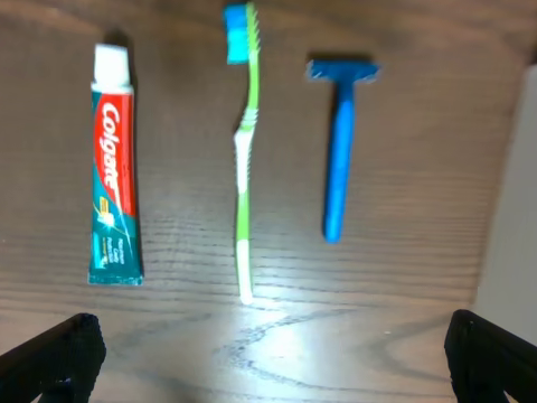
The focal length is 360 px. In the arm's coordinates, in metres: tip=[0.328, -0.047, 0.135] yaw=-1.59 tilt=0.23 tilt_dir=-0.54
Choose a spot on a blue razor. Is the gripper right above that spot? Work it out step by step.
Blue razor: pixel (346, 72)
Spot straight below the gripper: (238, 197)
Gap right in the picture ≈ 0.064 m
Gap up in the picture ≈ 0.077 m
Picture right, in the arm's axes = (cos(yaw), sin(yaw)) = (cos(-1.59), sin(-1.59)) = (-0.019, -1.000)
Picture up, in the arm's axes = (-sin(yaw), cos(yaw)) = (1.000, -0.019)
Move = gap right · picture right + gap up · picture up = 0.064 · (-0.019, -1.000) + 0.077 · (1.000, -0.019) = (0.076, -0.065) m
Goal = tip + move = (0.328, -0.047) + (0.076, -0.065) = (0.404, -0.112) m
Distance to move = √(0.076² + (-0.065)²) = 0.100 m
Lined up (within 0.02 m)? 0.100 ≥ 0.02, so no
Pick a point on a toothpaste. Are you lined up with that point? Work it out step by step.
Toothpaste: pixel (114, 266)
Spot straight below the gripper: (238, 197)
Gap right in the picture ≈ -0.079 m
Gap up in the picture ≈ -0.043 m
Picture right, in the arm's axes = (cos(yaw), sin(yaw)) = (cos(-1.59), sin(-1.59)) = (-0.019, -1.000)
Picture up, in the arm's axes = (-sin(yaw), cos(yaw)) = (1.000, -0.019)
Move = gap right · picture right + gap up · picture up = -0.079 · (-0.019, -1.000) + (-0.043) · (1.000, -0.019) = (-0.041, 0.080) m
Goal = tip + move = (0.328, -0.047) + (-0.041, 0.080) = (0.287, 0.033) m
Distance to move = √((-0.041)² + 0.080²) = 0.090 m
Lined up (within 0.02 m)? 0.090 ≥ 0.02, so no
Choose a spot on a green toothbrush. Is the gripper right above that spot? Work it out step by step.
Green toothbrush: pixel (242, 22)
Spot straight below the gripper: (238, 197)
Gap right in the picture ≈ 0.002 m
Gap up in the picture ≈ 0.101 m
Picture right, in the arm's axes = (cos(yaw), sin(yaw)) = (cos(-1.59), sin(-1.59)) = (-0.019, -1.000)
Picture up, in the arm's axes = (-sin(yaw), cos(yaw)) = (1.000, -0.019)
Move = gap right · picture right + gap up · picture up = 0.002 · (-0.019, -1.000) + 0.101 · (1.000, -0.019) = (0.101, -0.004) m
Goal = tip + move = (0.328, -0.047) + (0.101, -0.004) = (0.429, -0.051) m
Distance to move = √(0.101² + (-0.004)²) = 0.101 m
Lined up (within 0.02 m)? 0.101 ≥ 0.02, so no
